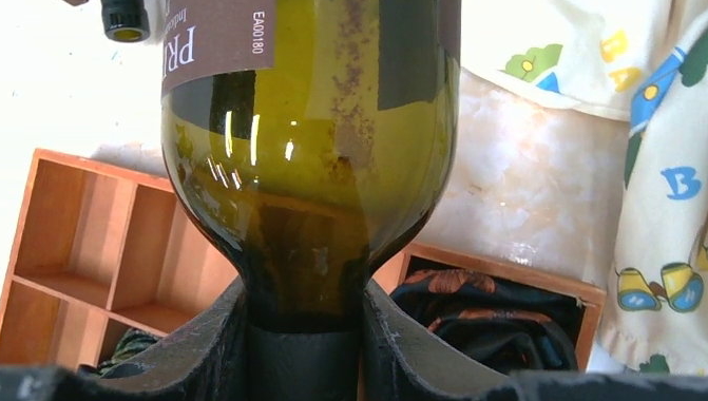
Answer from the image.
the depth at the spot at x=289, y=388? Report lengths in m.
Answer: 0.105 m
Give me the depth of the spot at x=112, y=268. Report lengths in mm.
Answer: 323 mm
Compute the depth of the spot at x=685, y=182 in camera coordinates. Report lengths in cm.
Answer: 18.9 cm
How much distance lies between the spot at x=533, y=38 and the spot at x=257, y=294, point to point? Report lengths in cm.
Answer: 20.9 cm
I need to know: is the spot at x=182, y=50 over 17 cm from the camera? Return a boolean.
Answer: false
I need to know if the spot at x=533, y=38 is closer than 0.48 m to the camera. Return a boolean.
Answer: true
